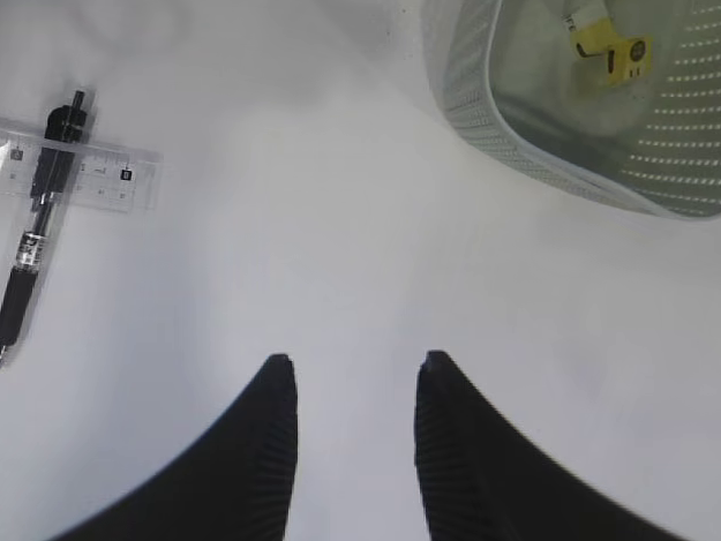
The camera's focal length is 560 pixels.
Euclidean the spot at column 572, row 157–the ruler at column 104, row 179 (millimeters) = 264
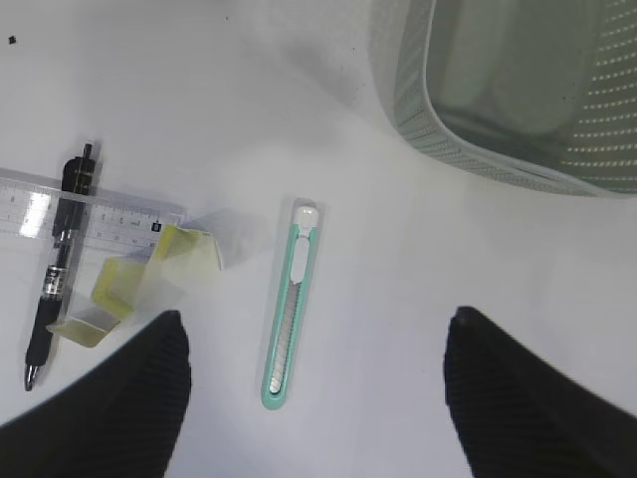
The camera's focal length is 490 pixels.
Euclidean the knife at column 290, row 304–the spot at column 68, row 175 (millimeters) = 152
